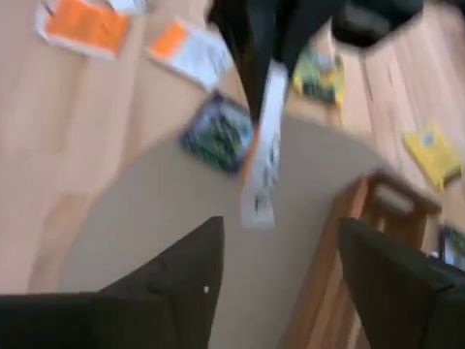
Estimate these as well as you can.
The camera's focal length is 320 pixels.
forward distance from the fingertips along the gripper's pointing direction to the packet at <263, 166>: 1.2 cm.
